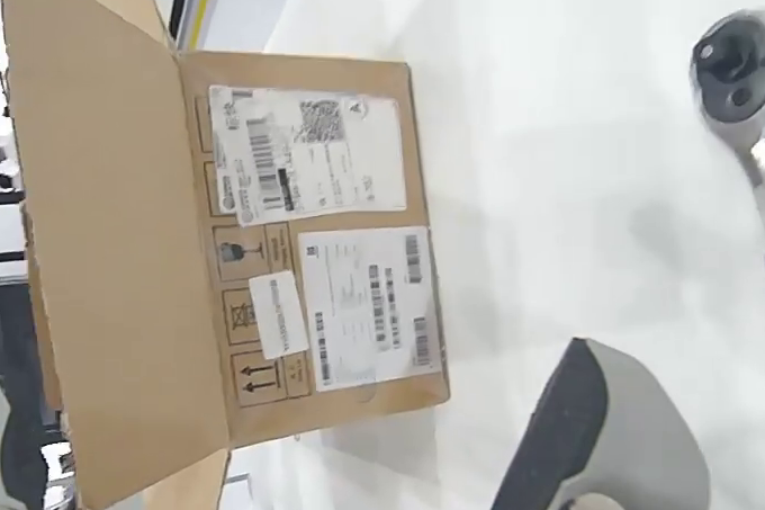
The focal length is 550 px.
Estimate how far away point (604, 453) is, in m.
0.080
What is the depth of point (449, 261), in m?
0.374
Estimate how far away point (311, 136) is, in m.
0.359
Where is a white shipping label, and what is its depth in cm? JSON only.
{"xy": [368, 284], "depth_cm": 36.8}
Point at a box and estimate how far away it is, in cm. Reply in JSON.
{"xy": [208, 321], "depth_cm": 32.8}
